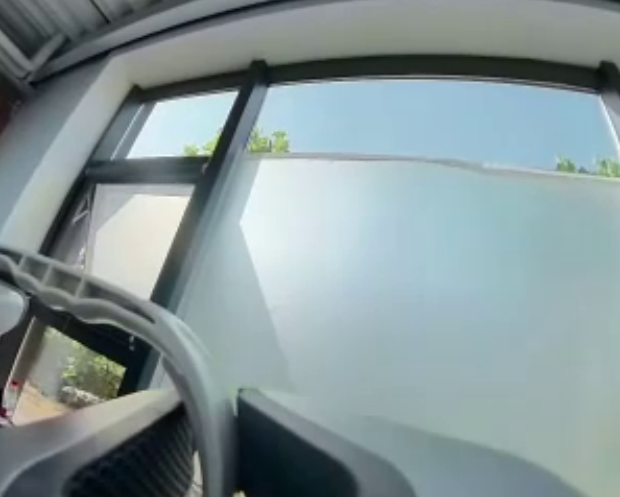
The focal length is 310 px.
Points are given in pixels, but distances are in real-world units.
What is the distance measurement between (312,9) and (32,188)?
5.238 feet

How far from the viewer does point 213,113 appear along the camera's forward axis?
1.567 metres

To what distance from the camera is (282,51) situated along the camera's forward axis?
1421 millimetres

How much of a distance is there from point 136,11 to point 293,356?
84.12 inches

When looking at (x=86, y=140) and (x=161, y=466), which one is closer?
(x=161, y=466)

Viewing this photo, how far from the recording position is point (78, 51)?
152.1cm

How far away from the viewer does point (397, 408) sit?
2.776ft

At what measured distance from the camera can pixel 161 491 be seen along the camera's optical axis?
7.6 centimetres

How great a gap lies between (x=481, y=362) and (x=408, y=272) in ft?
1.100

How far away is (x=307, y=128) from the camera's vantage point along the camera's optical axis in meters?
1.360

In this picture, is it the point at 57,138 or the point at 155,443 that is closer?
the point at 155,443

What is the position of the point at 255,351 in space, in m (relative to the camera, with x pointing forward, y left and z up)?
(0.980, 0.165, -0.335)

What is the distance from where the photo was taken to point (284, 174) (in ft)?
4.155

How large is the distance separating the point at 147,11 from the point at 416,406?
88.91 inches

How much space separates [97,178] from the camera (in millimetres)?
1439

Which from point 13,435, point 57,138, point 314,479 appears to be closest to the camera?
point 13,435

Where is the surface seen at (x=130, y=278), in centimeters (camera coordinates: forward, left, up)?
(127.0, 80.8, -14.6)

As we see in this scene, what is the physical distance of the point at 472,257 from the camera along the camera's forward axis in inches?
38.78

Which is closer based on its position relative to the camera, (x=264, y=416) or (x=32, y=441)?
(x=32, y=441)

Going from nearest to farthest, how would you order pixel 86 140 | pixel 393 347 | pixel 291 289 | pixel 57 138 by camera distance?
pixel 393 347, pixel 291 289, pixel 57 138, pixel 86 140

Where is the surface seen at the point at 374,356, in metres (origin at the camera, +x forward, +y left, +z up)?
(0.919, -0.195, -0.310)

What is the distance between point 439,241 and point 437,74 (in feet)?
2.612

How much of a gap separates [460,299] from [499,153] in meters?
0.588
